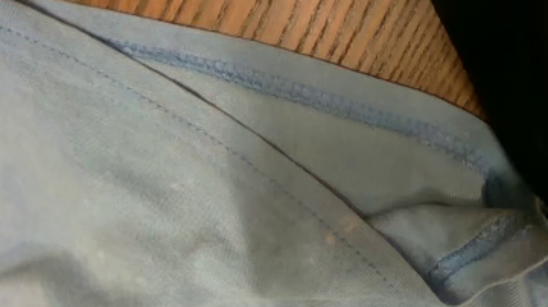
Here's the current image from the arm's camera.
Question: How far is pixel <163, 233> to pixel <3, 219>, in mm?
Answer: 67 millimeters

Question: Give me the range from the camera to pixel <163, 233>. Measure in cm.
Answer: 17.6 centimeters

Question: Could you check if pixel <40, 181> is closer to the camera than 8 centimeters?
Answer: No

